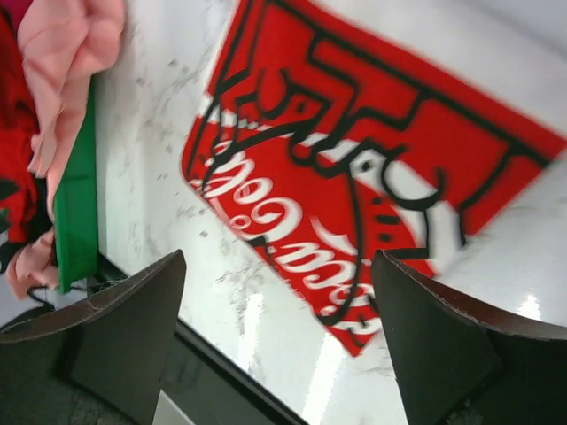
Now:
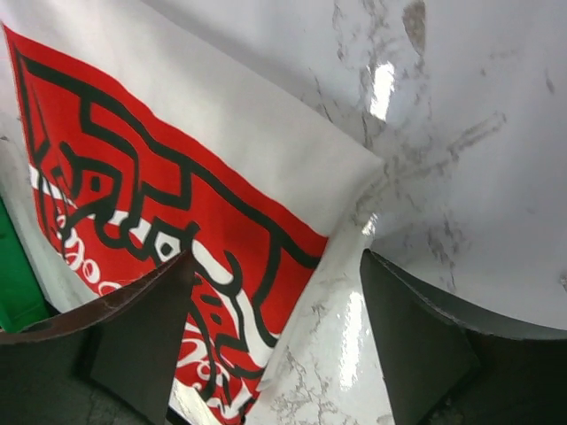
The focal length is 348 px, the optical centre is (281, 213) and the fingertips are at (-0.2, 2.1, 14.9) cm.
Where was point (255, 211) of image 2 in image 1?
[499, 129]
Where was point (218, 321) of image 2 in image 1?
[386, 239]
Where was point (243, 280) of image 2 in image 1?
[447, 191]
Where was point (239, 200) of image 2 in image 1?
[483, 121]
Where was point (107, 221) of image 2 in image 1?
[298, 142]
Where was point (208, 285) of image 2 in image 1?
[388, 205]
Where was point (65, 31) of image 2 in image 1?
out of view
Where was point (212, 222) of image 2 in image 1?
[430, 143]
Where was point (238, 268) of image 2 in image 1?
[445, 182]
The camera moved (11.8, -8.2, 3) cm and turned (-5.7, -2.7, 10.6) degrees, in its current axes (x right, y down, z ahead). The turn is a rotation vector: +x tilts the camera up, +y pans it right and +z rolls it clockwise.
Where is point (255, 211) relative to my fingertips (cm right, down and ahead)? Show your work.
In image 1: (499, 129)
Lens distortion: small
Corrected for the turn = (499, 129) rotated by (5.7, 2.7, -10.6) degrees = (507, 45)
Parallax in x = 507 - 255 = 252 px
Pixels from centre = 507 - 281 = 226 px
Depth = (focal length · move right - pixels from centre · move ahead) / parallax = (348 · 11.8 - 226 · 3) / 252 = (4106.4 - 678) / 252 = 3428.4 / 252 = 13.6 cm
Right of the camera = (x - centre x) · depth / focal length = (255 - 281) · 13.6 / 348 = -1.0 cm
Down from the camera = (y - centre y) · depth / focal length = (211 - 213) · 13.6 / 348 = -0.1 cm
From the fingertips = (right, down, depth) - fingertips = (-1.0, -0.1, 13.6) - (-0.2, 2.1, 14.9) = (-0.8, -2.2, -1.3) cm
If I closed now, would that point be between the fingertips? no
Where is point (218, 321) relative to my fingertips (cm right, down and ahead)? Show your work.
In image 1: (386, 239)
Lens distortion: small
Corrected for the turn = (386, 239) rotated by (5.7, 2.7, -10.6) degrees = (404, 183)
Parallax in x = 404 - 218 = 186 px
Pixels from centre = 404 - 281 = 123 px
Depth = (focal length · move right - pixels from centre · move ahead) / parallax = (348 · 11.8 - 123 · 3) / 186 = (4106.4 - 369) / 186 = 3737.4 / 186 = 20.1 cm
Right of the camera = (x - centre x) · depth / focal length = (218 - 281) · 20.1 / 348 = -3.6 cm
Down from the camera = (y - centre y) · depth / focal length = (321 - 213) · 20.1 / 348 = 6.2 cm
From the fingertips = (right, down, depth) - fingertips = (-3.6, 6.2, 20.1) - (-0.2, 2.1, 14.9) = (-3.4, 4.1, 5.2) cm
If I closed now, would that point be between the fingertips? no
